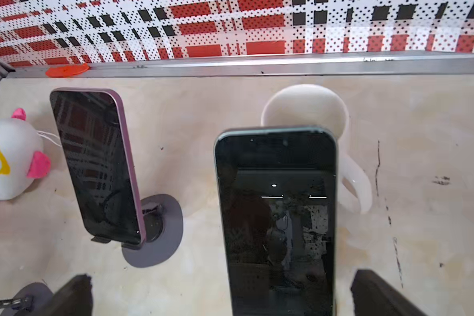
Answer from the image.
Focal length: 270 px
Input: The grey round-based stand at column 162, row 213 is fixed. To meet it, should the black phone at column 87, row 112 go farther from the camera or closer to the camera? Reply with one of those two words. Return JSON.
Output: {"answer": "farther"}
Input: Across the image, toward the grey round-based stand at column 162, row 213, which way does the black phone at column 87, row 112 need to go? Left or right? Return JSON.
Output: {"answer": "right"}
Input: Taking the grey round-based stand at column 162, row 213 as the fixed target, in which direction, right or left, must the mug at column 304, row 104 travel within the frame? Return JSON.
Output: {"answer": "left"}
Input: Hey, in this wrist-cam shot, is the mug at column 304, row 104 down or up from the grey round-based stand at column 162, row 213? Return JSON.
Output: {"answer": "up"}
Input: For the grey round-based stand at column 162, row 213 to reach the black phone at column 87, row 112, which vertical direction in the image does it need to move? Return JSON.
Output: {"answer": "up"}
